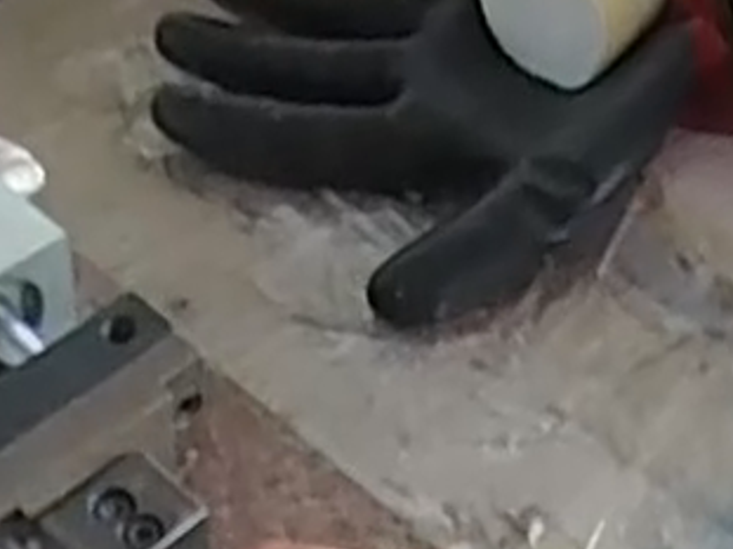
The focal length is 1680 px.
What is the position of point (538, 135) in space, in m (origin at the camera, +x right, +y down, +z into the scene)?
(0.052, -0.042, 0.508)

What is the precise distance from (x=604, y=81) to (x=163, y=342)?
18.1cm

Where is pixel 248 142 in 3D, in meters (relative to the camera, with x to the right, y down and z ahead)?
(-0.037, -0.041, 0.524)

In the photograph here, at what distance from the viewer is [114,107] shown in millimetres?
547

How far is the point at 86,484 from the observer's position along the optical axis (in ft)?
1.249

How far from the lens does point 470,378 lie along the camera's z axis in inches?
18.87

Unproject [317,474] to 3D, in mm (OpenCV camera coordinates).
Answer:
(-13, 52, 436)

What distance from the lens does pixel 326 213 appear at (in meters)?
0.520

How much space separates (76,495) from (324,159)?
6.81 inches

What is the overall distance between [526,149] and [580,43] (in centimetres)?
4.0

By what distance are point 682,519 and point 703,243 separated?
93 mm

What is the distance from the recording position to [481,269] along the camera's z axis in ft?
1.600

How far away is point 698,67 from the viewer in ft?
1.708

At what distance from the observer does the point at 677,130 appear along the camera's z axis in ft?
1.726

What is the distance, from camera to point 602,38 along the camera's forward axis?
1.682 ft

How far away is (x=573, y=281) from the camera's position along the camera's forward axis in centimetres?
50.0
